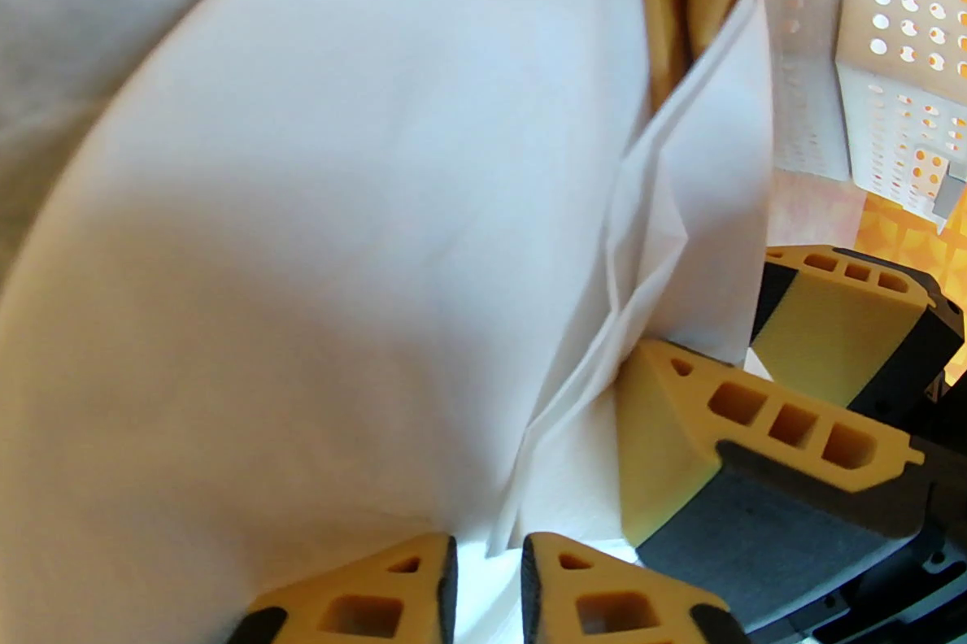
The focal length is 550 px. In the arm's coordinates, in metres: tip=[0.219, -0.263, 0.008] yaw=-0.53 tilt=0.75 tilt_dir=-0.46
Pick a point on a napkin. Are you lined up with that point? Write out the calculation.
Napkin: at (315, 205)
Spot straight below the gripper: (444, 523)
Gap right in the image: about -0.018 m
Gap up in the image: about 0.064 m
Image right, in the arm's axes = (cos(yaw), sin(yaw)) = (cos(-0.53), sin(-0.53)) = (0.863, -0.506)
Image up, in the arm's axes = (-sin(yaw), cos(yaw)) = (0.506, 0.863)
Move = gap right * image right + gap up * image up = -0.018 * (0.863, -0.506) + 0.064 * (0.506, 0.863) = (0.017, 0.064) m
Goal = tip + move = (0.219, -0.263) + (0.017, 0.064) = (0.236, -0.199) m
Length of the move = sqrt(0.017^2 + 0.064^2) = 0.066 m
Lined up (within 0.02 m)? 0.066 >= 0.02, so no
